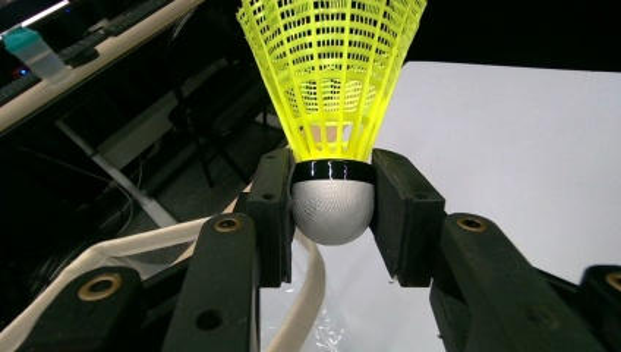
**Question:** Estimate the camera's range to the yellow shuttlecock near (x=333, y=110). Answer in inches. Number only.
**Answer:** 3.3

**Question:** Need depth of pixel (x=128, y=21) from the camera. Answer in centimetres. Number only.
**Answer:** 117.2

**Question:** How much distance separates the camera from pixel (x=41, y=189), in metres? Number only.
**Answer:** 1.295

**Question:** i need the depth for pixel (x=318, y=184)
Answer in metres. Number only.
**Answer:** 0.087

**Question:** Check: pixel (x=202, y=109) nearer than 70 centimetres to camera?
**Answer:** No.

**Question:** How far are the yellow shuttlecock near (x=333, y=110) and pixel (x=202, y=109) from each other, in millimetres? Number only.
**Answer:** 1199

